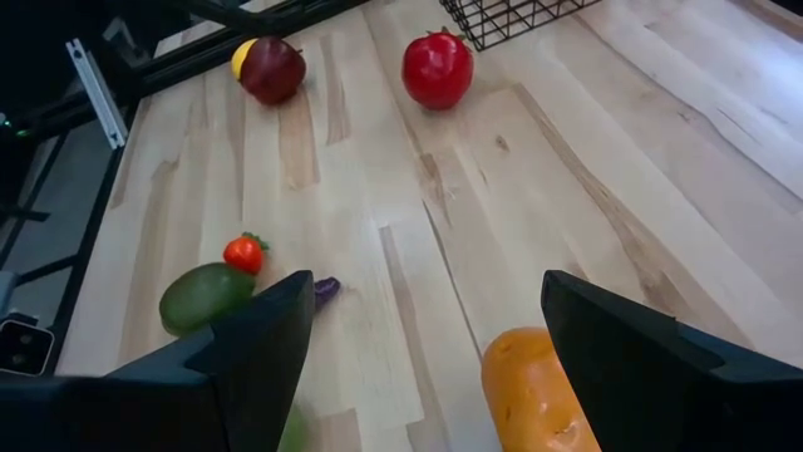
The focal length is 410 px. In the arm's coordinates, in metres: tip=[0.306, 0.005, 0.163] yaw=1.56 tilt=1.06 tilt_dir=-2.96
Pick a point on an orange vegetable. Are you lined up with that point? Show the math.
Orange vegetable: at (536, 412)
Going straight down, the gripper lands at: (499, 408)
Error right in the image ~ 0.017 m
Error up in the image ~ -0.006 m
Image right, in the arm's axes = (cos(yaw), sin(yaw)) = (cos(1.56), sin(1.56)) = (0.011, 1.000)
Image up, in the arm's axes = (-sin(yaw), cos(yaw)) = (-1.000, 0.011)
Move = error right * image right + error up * image up = 0.017 * (0.011, 1.000) + (-0.006) * (-1.000, 0.011) = (0.006, 0.017) m
Target = tip + move = (0.306, 0.005) + (0.006, 0.017) = (0.312, 0.022) m
Distance to move = sqrt(0.006**2 + 0.017**2) = 0.018 m
Lined up (within 0.02 m)? 0.018 < 0.02, so yes
